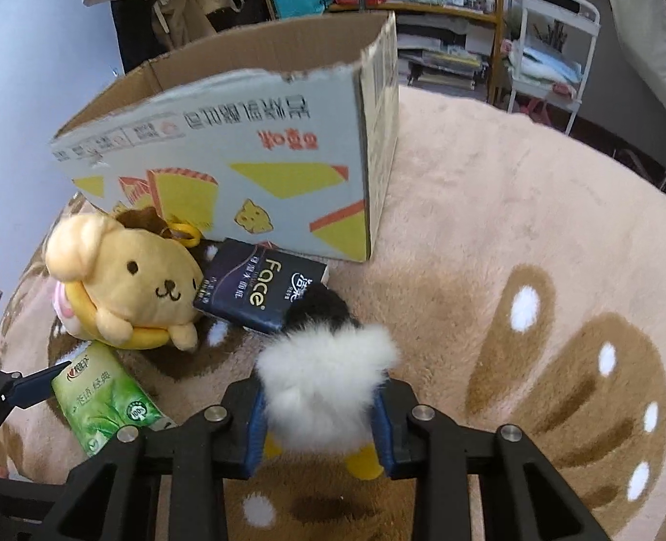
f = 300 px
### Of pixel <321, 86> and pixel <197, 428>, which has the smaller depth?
Pixel <197, 428>

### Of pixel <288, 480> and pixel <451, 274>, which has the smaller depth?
Pixel <288, 480>

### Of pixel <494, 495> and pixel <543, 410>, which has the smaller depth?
Pixel <494, 495>

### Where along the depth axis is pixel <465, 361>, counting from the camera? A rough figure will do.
142 mm

